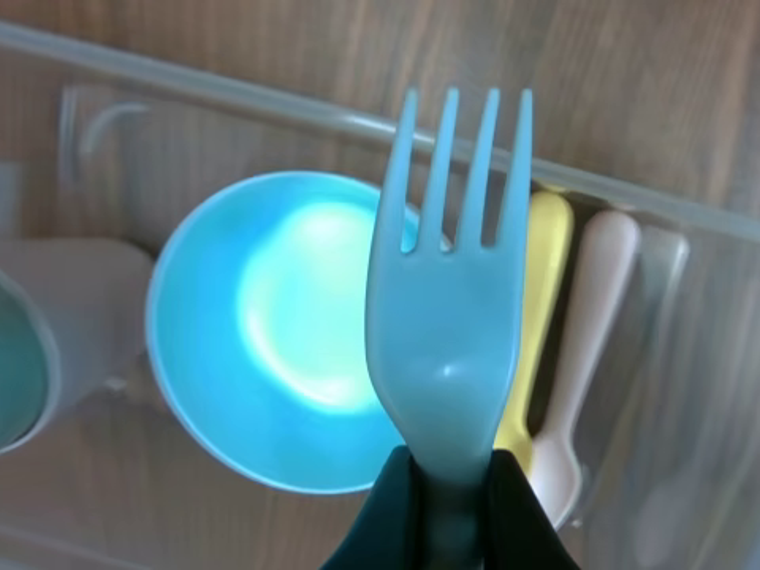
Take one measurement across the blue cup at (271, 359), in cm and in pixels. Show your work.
Physical size ≈ 11.6 cm
Edges: (255, 178), (283, 488)
Apparent size = √((283 - 255)² + (488 - 178)²) = 311 px
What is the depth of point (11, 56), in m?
0.234
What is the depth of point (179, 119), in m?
0.233
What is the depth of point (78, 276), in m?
0.196
